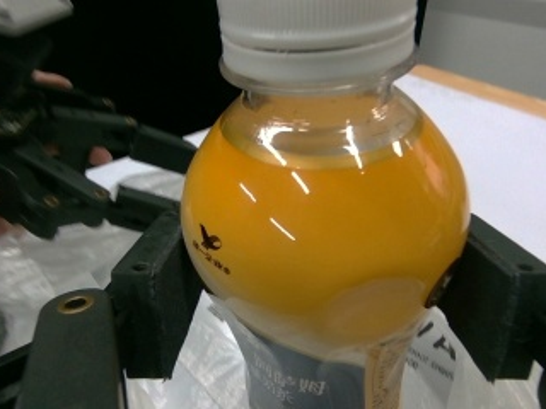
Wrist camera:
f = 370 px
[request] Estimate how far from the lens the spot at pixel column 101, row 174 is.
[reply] 381 millimetres
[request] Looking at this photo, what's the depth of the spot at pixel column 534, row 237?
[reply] 258 millimetres
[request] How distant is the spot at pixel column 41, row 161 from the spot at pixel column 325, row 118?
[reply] 163 millimetres
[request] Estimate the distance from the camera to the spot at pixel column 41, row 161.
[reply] 176 millimetres
